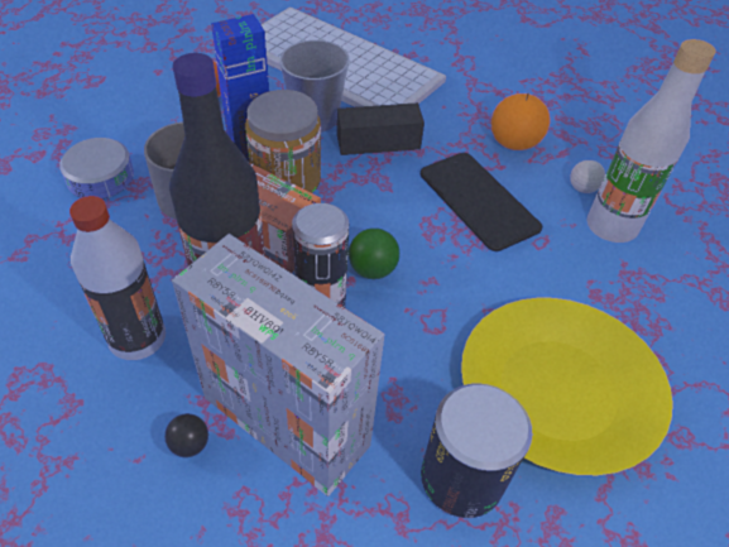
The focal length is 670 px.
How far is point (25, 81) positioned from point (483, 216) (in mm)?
693

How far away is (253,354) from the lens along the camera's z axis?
1.613 ft

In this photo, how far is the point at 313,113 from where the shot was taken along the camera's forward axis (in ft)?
2.503

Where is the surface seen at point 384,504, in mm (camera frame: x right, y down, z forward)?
(17, 204, 588)

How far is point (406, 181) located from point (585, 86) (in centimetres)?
33.8

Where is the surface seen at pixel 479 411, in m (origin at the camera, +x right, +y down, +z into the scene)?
(0.089, 0.108, 0.530)

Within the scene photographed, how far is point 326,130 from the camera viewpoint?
0.916 metres

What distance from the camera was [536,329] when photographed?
27.88 inches

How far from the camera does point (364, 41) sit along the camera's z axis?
1.035 metres

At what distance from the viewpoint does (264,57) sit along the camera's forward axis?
76.6 cm

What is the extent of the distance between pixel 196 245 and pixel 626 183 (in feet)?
1.515

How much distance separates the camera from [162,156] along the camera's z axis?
80.5 cm

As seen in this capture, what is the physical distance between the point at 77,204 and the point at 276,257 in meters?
0.239

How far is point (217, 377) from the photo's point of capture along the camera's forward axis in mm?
578

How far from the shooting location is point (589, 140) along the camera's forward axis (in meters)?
0.923

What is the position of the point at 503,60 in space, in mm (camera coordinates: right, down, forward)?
(208, -321, 1039)

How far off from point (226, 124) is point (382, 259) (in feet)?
0.957

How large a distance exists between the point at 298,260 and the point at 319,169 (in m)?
0.213
